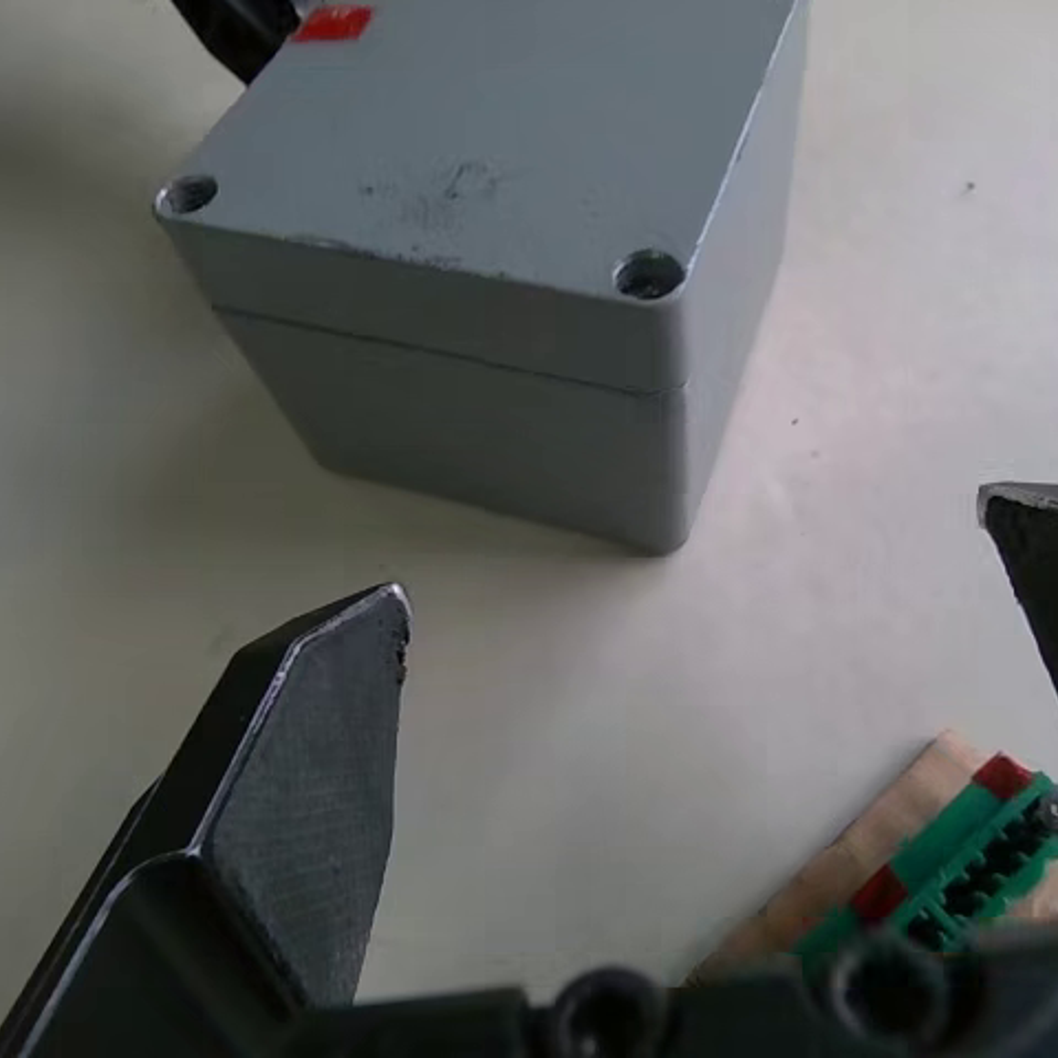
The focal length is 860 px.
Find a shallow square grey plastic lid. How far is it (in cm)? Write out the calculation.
Pixel: (530, 142)
Edges: (199, 148), (737, 148)
Size in the image = 737 - 199 = 538 px
Actual size ~ 7.7 cm
Distance from the camera = focal length * actual size / size in the image = 860 * 7.7 / 538 = 12.3 cm
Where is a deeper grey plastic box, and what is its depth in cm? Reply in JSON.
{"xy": [437, 219], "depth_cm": 11.3}
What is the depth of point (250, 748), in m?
0.07
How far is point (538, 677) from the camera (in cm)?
14.8
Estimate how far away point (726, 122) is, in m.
0.12
